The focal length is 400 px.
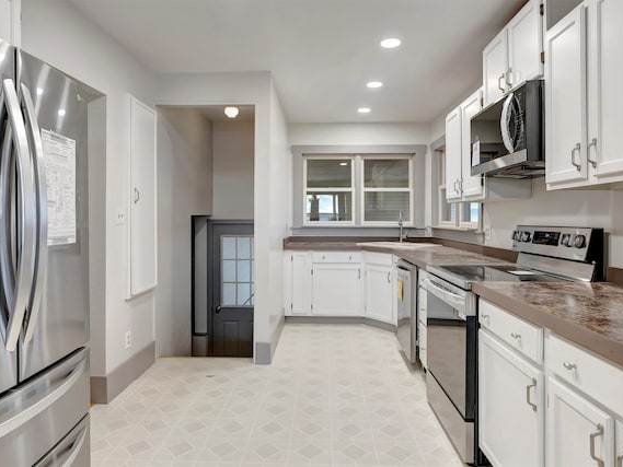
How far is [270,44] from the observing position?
282cm

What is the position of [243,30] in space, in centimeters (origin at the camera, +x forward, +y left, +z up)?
(262, 45, 135)

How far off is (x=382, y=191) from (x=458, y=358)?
11.3ft

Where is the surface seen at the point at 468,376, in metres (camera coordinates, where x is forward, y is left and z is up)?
(1.95, -0.77, -0.71)

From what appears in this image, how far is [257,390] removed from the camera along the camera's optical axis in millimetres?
2824

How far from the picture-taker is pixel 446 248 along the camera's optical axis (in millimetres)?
4209

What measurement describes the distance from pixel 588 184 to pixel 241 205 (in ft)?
13.7

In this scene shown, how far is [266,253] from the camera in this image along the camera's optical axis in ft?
11.1

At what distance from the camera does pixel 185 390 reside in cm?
283

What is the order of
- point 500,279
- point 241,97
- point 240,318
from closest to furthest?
point 500,279
point 241,97
point 240,318

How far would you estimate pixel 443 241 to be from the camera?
457cm

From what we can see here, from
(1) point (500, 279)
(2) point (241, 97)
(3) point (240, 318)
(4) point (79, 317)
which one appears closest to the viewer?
(4) point (79, 317)

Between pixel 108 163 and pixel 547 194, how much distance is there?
283cm

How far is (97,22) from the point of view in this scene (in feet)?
8.25

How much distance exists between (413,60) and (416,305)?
1.92 m

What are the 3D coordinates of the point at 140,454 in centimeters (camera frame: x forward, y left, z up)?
(205, 88, -114)

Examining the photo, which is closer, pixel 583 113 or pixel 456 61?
pixel 583 113

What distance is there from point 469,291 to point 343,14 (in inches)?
70.0

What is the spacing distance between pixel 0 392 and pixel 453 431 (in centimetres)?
199

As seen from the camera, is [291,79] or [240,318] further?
[240,318]

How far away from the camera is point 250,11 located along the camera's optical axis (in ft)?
7.82

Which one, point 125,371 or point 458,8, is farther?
point 125,371

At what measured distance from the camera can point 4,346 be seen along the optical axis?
1.09 m
